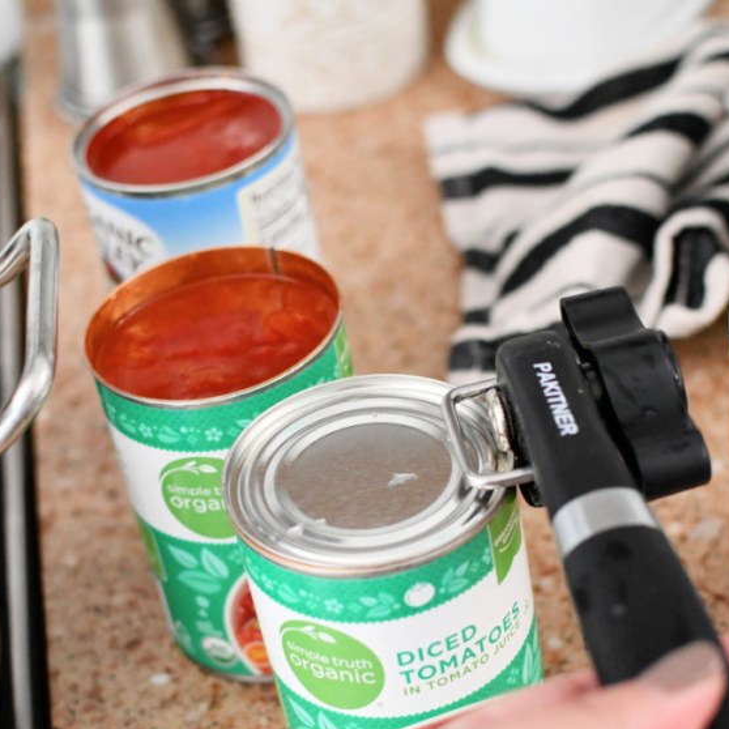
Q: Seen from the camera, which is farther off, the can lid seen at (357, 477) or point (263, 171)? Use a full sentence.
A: Of the can lid seen at (357, 477) and point (263, 171), the camera is farther from point (263, 171).
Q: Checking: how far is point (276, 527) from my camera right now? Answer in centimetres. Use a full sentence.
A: Point (276, 527) sits 57.8 cm from the camera.
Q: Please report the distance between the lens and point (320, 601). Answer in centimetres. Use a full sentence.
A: Along the camera's viewing axis, point (320, 601) is 57.0 cm out.
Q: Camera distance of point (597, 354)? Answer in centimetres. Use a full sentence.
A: Point (597, 354) sits 57.9 cm from the camera.
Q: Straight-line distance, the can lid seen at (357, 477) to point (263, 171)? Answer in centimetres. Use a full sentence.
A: The real-world distance between the can lid seen at (357, 477) and point (263, 171) is approximately 16.6 cm.
